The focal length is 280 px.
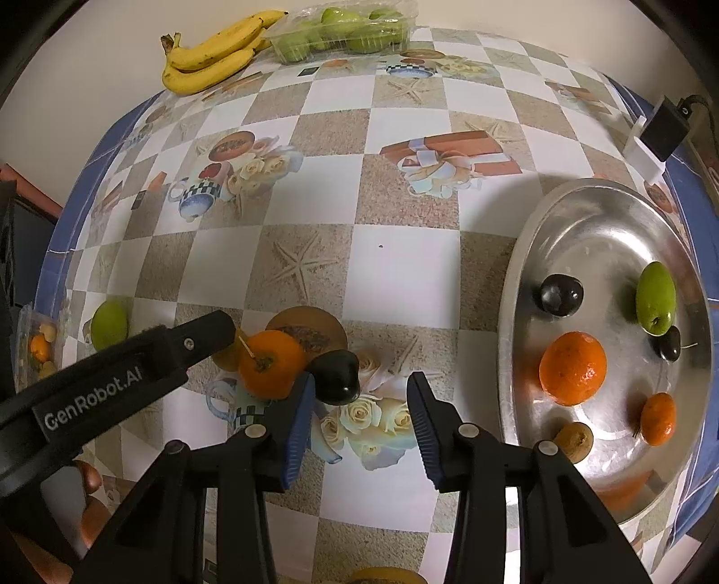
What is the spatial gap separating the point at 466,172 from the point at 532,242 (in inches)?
3.18

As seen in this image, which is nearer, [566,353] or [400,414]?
[566,353]

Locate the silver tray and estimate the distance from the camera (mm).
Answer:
[530,234], 119 mm

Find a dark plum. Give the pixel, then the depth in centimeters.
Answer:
[336, 375], 13.1 centimeters

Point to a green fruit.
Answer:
(108, 324)

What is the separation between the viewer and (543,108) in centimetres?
17.3

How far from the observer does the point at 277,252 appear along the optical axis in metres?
0.176

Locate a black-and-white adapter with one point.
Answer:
(654, 134)

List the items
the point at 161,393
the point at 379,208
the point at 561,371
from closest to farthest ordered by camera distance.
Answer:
the point at 161,393 → the point at 561,371 → the point at 379,208

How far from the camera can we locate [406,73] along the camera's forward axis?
202mm

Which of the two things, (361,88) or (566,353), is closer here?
(566,353)

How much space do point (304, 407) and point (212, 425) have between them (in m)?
0.107

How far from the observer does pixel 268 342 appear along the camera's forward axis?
0.437 ft

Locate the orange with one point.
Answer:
(270, 364)

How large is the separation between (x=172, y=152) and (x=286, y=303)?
0.264 m

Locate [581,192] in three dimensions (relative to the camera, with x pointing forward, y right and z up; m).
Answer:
(0.121, 0.143, 0.075)

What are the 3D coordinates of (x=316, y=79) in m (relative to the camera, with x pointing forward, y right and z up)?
(0.219, -0.045, 0.248)

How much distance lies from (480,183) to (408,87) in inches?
5.20

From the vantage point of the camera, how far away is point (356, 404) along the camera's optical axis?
0.147 meters

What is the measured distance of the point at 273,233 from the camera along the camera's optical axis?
180 mm

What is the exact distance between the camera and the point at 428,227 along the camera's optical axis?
0.163 meters

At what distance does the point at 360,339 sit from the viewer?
15.5cm
